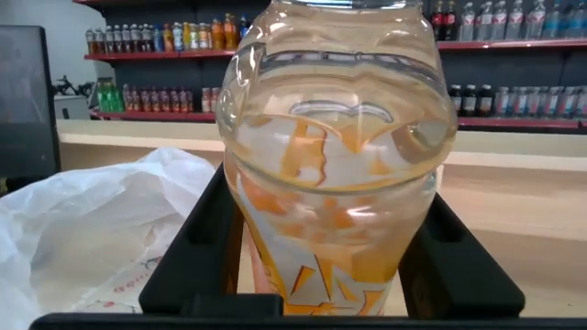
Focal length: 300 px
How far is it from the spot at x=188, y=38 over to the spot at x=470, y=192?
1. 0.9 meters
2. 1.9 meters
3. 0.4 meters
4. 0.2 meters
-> 2
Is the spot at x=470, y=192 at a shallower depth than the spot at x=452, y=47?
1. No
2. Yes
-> 2
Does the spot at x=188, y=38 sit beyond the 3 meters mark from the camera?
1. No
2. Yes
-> 1
